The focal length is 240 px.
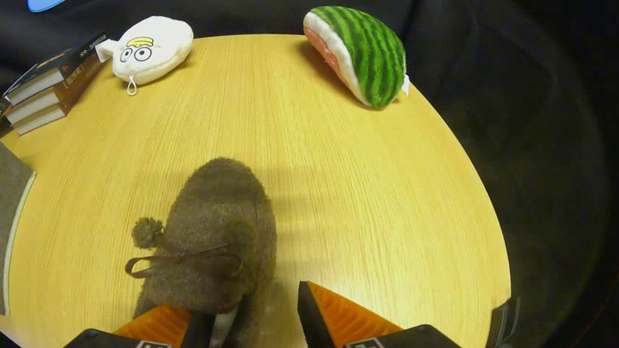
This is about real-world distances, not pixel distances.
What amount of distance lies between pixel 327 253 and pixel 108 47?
52.5 cm

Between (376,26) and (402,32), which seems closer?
(376,26)

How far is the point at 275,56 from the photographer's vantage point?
0.428 m

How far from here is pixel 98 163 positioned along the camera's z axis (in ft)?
0.720

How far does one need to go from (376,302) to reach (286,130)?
0.775 feet

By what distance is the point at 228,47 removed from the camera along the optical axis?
17.58 inches

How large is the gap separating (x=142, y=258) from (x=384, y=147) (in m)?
0.302

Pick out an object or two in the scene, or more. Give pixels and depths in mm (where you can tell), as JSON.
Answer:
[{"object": "white plush toy", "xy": [151, 49], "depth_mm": 284}, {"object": "fuzzy brown slipper", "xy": [216, 226]}, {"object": "wooden table", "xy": [356, 212], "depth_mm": 231}, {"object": "watermelon plush", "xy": [363, 54], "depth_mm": 279}]

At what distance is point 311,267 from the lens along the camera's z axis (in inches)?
7.50

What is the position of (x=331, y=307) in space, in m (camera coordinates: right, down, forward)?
(0.015, 0.078, 0.107)

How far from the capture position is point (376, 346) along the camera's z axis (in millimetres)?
64

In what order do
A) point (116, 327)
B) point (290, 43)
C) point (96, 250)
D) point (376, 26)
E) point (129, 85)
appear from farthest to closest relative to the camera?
point (290, 43), point (129, 85), point (376, 26), point (96, 250), point (116, 327)

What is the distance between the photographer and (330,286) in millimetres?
182

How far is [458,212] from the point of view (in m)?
0.253

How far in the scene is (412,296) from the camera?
0.184 metres

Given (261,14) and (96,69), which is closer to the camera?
(96,69)

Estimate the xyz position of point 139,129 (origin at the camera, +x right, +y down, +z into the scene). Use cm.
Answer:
(-22.4, -7.6, 26.2)

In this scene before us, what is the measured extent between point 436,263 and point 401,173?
0.405 ft
